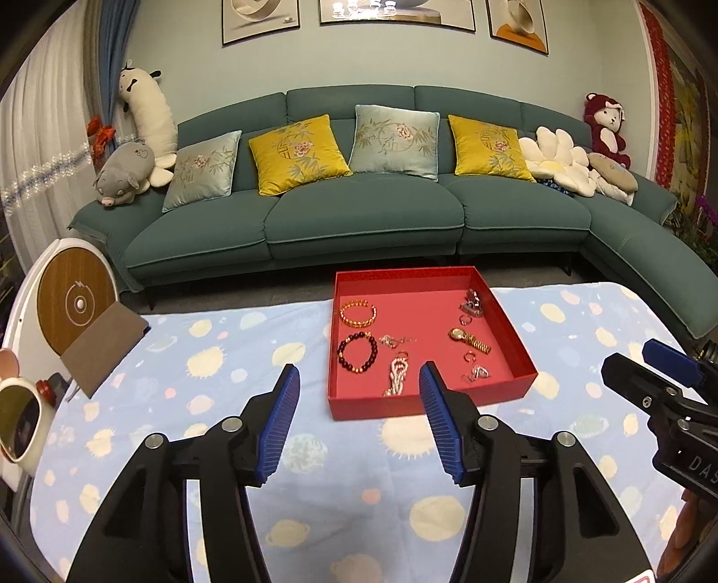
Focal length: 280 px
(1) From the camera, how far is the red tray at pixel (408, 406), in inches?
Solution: Depth: 11.0 inches.
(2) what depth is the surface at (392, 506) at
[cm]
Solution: 21.3 centimetres.
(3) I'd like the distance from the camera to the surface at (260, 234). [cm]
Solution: 90.3 centimetres or so.
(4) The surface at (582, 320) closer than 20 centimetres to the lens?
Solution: no
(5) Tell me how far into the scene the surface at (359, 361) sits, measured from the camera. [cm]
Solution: Maybe 36.4 centimetres.
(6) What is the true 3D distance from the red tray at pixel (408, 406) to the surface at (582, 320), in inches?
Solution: 14.8 inches
